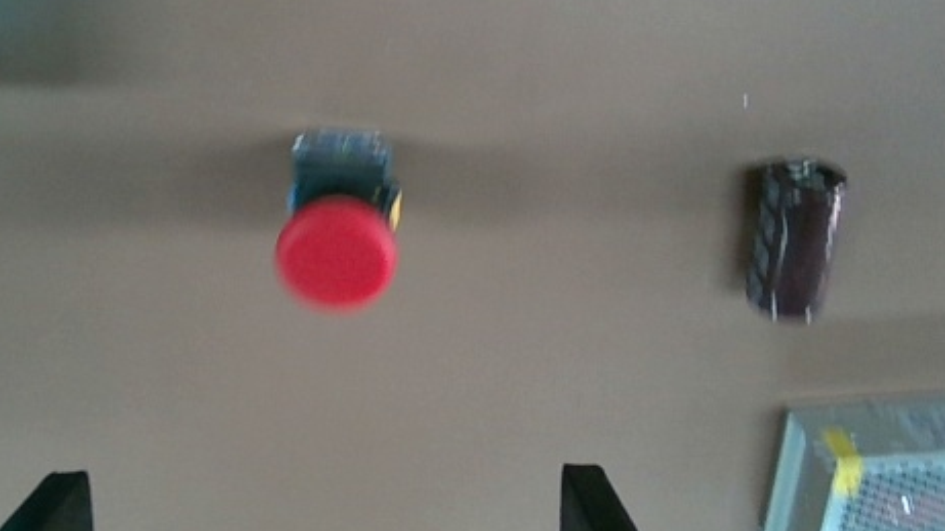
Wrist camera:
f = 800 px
measured fingertip distance to the red button seen at [337, 251] (inches): 4.0
